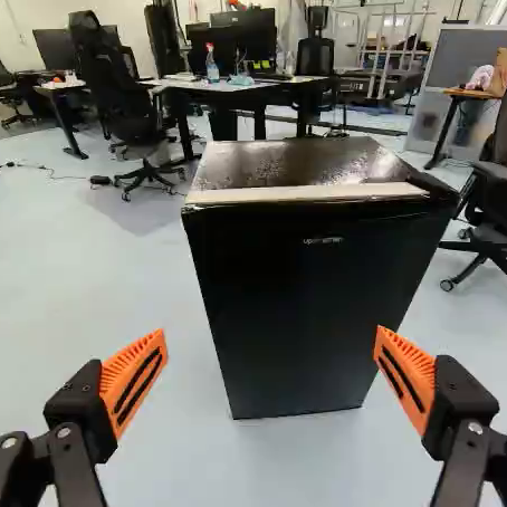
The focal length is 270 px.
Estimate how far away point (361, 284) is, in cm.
54.8
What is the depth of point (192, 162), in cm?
308.7
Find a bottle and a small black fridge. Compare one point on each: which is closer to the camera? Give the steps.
Bottle: at (212, 64), depth ~ 202.6 cm
Small black fridge: at (312, 294), depth ~ 55.4 cm
Depths: 55.4 < 202.6
Closer to the camera: small black fridge
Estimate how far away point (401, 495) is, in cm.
75.6
